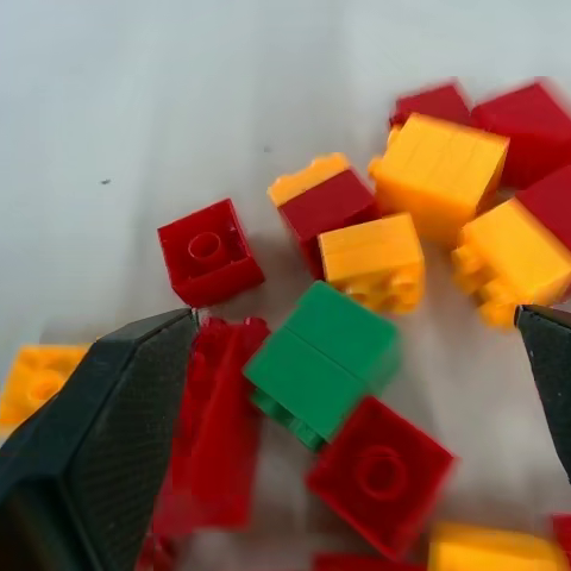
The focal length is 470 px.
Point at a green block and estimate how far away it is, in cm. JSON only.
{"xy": [324, 358], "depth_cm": 12.8}
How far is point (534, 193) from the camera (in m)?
0.146
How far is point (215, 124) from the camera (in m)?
0.213
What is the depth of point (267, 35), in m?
0.235
